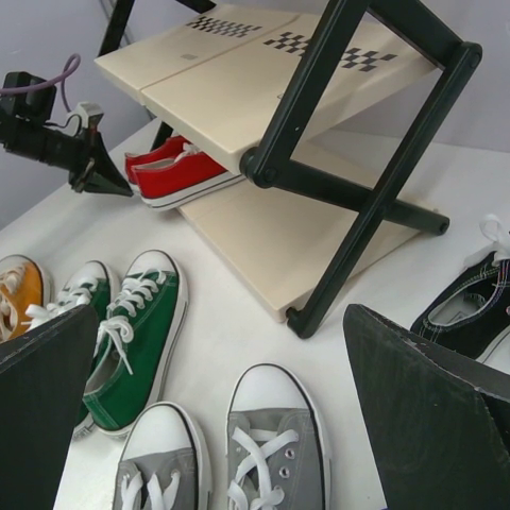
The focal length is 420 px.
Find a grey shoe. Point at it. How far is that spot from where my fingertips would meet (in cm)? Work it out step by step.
Where the fingertips would meet: pixel (218, 315), depth ≈ 14.9 cm
Grey shoe: pixel (277, 451), depth ≈ 32.4 cm
Ahead = object depth - fingertip depth = 32.4 - 14.9 = 17.5 cm
Right of the fingertips ≈ 4.2 cm
Down from the fingertips ≈ 13.0 cm
Straight-line distance = sqrt(ahead^2 + right^2 + down^2) = sqrt(17.5^2 + 4.2^2 + 13.0^2) = 22.2 cm
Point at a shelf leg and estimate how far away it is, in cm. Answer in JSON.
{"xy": [304, 321], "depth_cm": 44.1}
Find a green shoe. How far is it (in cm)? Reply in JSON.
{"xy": [146, 316], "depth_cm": 47.7}
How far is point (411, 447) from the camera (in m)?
0.098
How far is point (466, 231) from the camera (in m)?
0.501
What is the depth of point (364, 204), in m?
0.399
